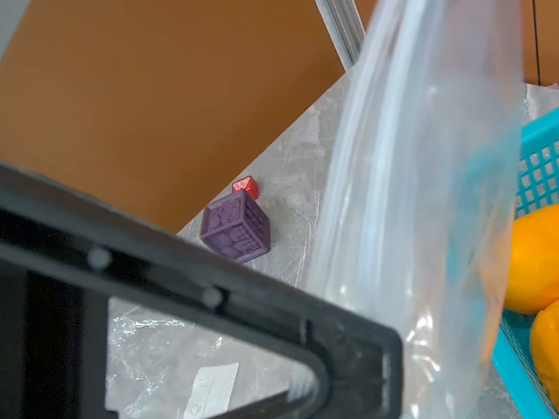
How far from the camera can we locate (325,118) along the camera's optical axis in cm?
67.4

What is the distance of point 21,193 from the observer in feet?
0.208

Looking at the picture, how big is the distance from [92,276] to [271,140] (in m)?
0.696

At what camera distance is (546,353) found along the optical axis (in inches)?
9.12

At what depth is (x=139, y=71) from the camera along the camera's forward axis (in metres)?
0.636

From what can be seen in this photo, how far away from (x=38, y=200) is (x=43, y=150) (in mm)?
592

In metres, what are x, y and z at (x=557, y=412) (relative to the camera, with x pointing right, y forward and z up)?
(0.168, 0.222, -0.115)

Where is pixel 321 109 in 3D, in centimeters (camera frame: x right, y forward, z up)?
(7.0, 69.3, 14.0)

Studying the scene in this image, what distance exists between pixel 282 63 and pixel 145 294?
27.49 inches

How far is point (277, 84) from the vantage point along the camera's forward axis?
0.732m

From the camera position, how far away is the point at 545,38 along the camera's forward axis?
0.475 meters

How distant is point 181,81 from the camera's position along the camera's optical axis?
2.178ft

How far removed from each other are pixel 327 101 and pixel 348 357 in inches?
25.91

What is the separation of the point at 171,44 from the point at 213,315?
625 mm

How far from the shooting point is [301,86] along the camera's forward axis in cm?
75.7

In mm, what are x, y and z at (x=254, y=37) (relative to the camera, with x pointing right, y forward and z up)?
(-24, 697, 227)

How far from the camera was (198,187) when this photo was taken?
0.710 m

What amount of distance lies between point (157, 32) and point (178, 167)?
0.159 meters
